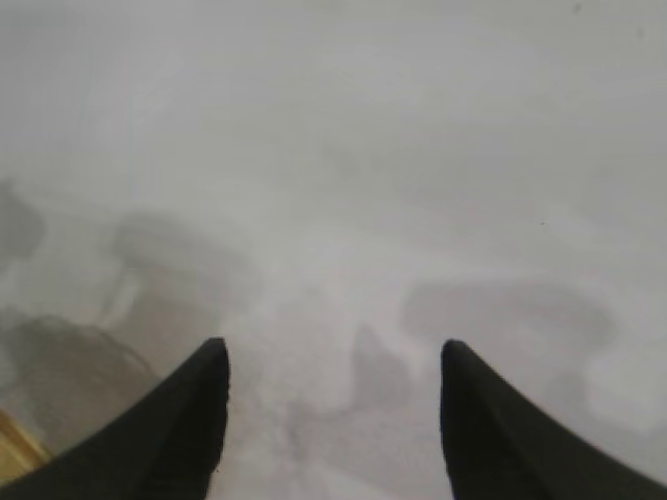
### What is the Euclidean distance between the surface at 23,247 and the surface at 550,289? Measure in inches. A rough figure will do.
12

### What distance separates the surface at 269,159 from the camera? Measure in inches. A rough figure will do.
12

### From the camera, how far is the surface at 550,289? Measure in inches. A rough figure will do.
9

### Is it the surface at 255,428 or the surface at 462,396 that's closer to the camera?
surface at 462,396

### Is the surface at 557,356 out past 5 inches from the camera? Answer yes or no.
yes

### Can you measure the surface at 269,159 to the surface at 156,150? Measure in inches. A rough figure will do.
3

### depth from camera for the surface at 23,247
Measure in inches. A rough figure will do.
13

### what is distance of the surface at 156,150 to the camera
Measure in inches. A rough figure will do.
13

